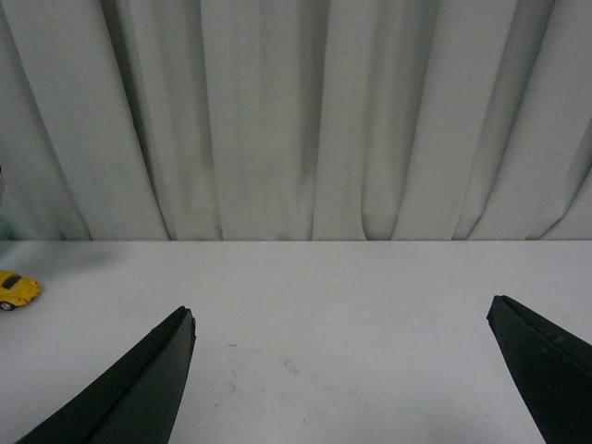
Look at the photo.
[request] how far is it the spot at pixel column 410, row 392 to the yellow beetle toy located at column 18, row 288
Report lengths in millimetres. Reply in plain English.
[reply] The distance from the spot at pixel column 410, row 392 to the yellow beetle toy located at column 18, row 288 is 489 mm.
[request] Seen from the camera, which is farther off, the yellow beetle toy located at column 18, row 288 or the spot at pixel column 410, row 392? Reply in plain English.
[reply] In terms of distance to the camera, between the yellow beetle toy located at column 18, row 288 and the spot at pixel column 410, row 392 the larger belongs to the yellow beetle toy located at column 18, row 288.
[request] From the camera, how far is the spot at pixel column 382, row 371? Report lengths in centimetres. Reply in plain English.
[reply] The spot at pixel column 382, row 371 is at a depth of 39.1 cm.
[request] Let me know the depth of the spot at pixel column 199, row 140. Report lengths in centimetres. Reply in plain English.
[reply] Looking through the camera, the spot at pixel column 199, row 140 is about 50.7 cm away.
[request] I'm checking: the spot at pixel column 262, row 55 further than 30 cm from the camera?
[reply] Yes.
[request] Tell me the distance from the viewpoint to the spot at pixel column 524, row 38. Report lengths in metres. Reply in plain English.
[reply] The camera is separated from the spot at pixel column 524, row 38 by 0.421 m.
